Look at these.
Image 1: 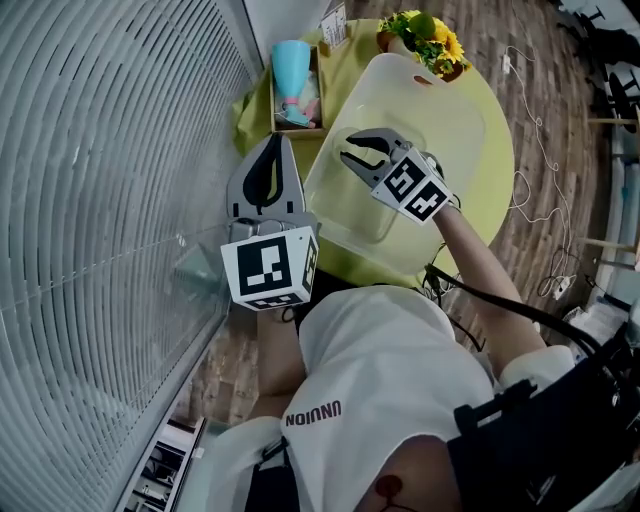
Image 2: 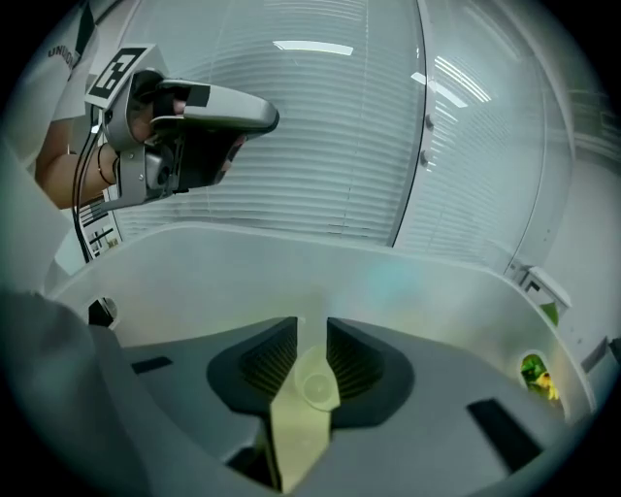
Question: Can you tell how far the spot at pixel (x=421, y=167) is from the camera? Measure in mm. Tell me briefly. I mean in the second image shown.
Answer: 282 mm from the camera.

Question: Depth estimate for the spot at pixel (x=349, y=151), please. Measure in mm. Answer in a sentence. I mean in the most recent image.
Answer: It's 300 mm away.

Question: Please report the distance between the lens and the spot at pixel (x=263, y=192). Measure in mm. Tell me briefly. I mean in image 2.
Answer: Estimated at 346 mm.

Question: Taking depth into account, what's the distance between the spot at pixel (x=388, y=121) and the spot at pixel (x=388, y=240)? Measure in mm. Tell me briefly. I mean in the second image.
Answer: About 321 mm apart.

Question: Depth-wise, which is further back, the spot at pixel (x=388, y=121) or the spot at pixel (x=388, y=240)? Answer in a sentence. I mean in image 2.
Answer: The spot at pixel (x=388, y=240) is further away.

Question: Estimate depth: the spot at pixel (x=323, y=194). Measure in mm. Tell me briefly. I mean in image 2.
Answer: Depth: 352 mm.

